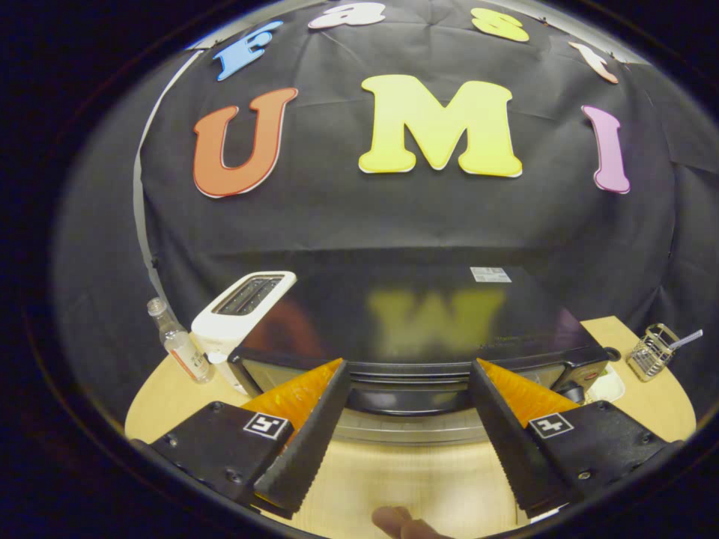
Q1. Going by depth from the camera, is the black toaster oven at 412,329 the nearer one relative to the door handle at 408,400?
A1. Nope

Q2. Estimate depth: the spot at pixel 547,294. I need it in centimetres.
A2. 21 centimetres

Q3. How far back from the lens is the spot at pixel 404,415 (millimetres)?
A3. 125 millimetres

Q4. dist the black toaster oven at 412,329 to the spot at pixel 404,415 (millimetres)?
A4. 83 millimetres

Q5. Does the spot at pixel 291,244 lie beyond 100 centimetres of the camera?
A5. Nope

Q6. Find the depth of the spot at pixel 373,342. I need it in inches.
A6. 7 inches

